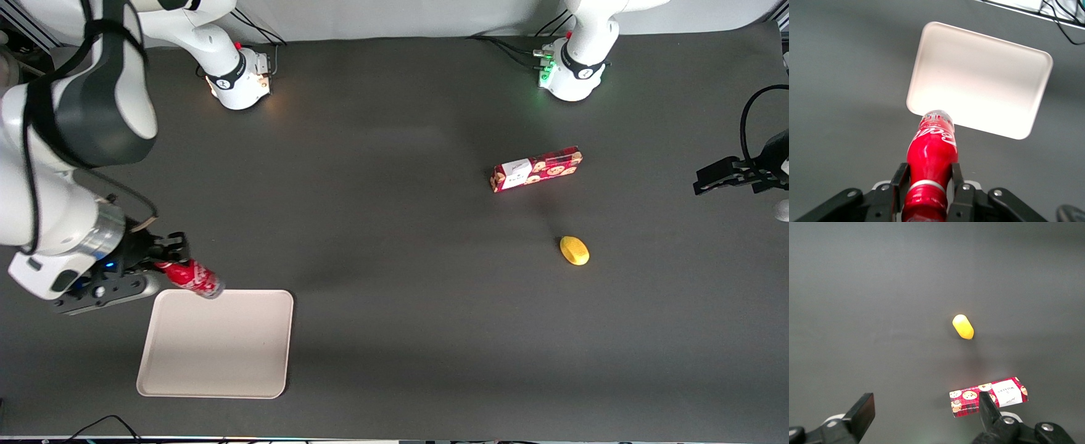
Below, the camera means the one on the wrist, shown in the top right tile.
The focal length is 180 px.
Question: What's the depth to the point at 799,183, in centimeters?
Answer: Estimated at 56.9 cm.

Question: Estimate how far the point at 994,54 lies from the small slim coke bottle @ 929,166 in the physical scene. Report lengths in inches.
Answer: That's roughly 18.3 in.

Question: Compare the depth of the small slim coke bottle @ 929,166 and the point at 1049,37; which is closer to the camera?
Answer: Pretty sure it's the small slim coke bottle @ 929,166.

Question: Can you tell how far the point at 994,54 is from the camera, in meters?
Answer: 0.514 m from the camera.

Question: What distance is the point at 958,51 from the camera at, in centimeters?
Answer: The depth is 51.2 cm.

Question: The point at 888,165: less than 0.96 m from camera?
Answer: Yes

